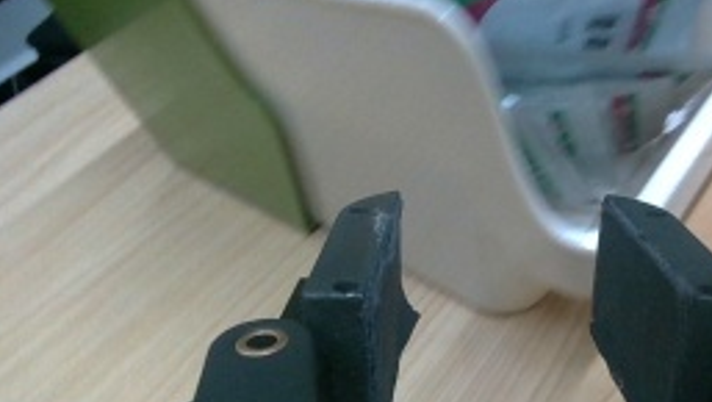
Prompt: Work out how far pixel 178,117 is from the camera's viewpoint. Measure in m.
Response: 0.257 meters.

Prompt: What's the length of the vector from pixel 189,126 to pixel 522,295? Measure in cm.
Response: About 15.3 centimeters.

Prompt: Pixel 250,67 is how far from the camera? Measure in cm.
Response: About 17.6 centimeters from the camera.

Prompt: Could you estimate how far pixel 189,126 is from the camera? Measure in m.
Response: That's 0.255 meters.

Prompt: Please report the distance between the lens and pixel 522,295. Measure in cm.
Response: The depth is 17.1 centimeters.

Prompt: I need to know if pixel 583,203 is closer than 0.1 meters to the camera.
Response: no

